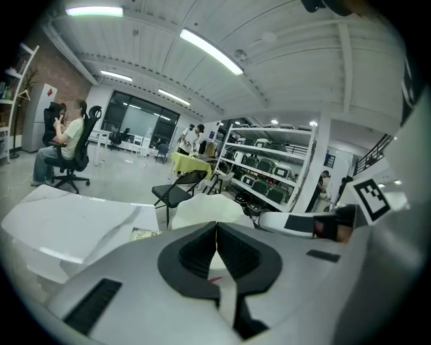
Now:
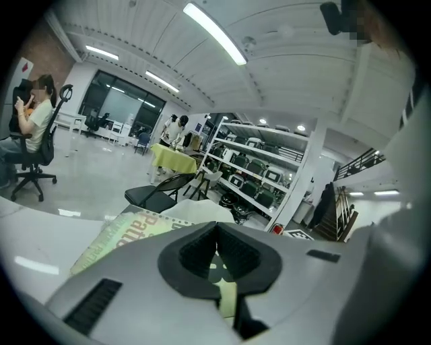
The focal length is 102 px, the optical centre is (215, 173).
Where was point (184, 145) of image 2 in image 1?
[200, 152]
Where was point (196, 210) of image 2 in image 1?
[209, 203]
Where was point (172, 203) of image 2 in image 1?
[188, 197]
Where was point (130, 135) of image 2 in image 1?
[151, 147]
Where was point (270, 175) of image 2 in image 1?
[278, 172]
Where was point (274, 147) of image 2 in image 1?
[280, 145]
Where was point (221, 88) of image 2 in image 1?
[228, 96]
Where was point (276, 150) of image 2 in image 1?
[283, 147]
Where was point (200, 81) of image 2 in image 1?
[207, 93]
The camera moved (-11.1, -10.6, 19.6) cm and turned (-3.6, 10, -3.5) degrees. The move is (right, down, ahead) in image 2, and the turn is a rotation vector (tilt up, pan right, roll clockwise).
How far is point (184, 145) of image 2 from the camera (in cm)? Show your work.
In image 1: (200, 152)
Lens distortion: small
Without the rotation = (200, 152) rotated by (3.6, -10, 3.5) degrees = (182, 143)
Shift in x = 182 - 184 = -2 px, too small to triangulate
Depth by eye ≈ 515.1 cm
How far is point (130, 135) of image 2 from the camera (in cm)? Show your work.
In image 1: (151, 147)
Lens distortion: too large to triangulate
Depth by eye ≈ 352.6 cm
